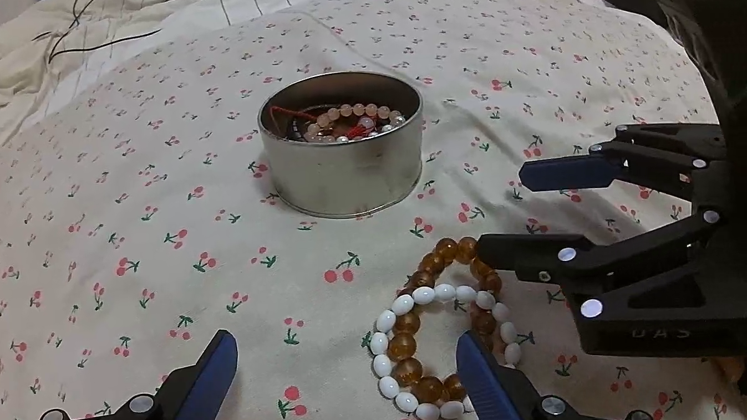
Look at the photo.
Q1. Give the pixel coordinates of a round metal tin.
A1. <341, 156>

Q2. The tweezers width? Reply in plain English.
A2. I can't spot any tweezers.

